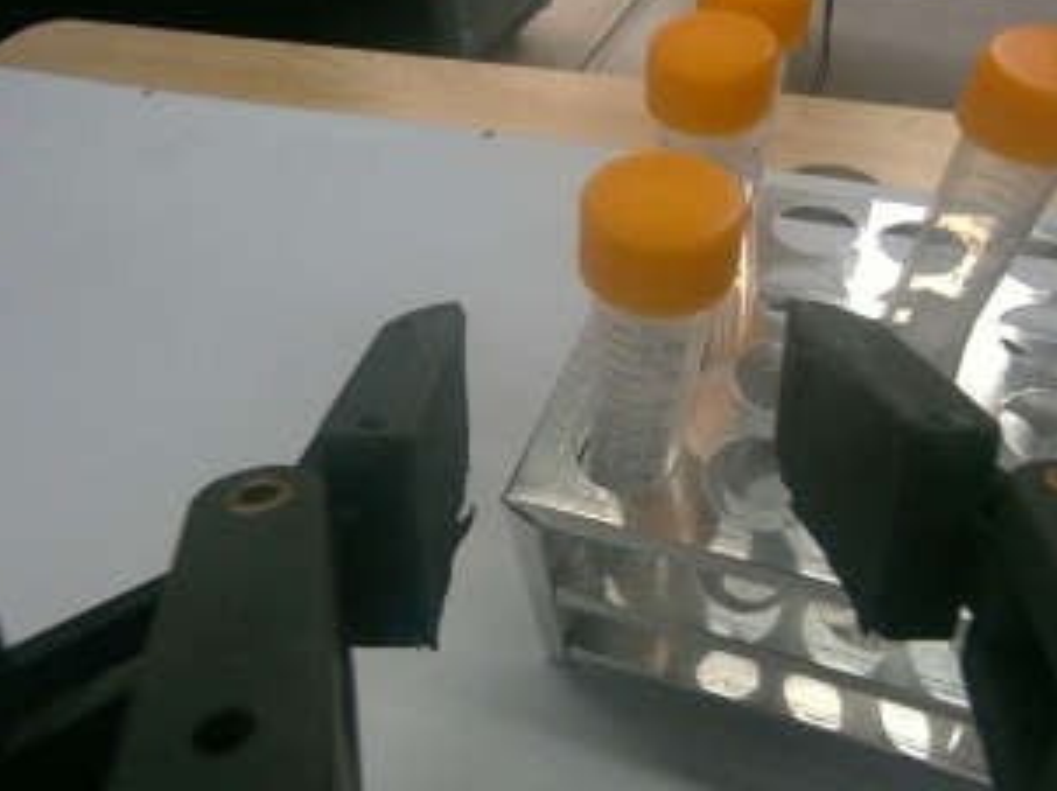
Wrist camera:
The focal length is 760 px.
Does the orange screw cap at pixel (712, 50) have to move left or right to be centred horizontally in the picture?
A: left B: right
A

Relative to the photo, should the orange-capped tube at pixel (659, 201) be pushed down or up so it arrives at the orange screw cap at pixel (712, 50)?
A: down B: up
B

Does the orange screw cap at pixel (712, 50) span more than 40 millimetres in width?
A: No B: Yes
A

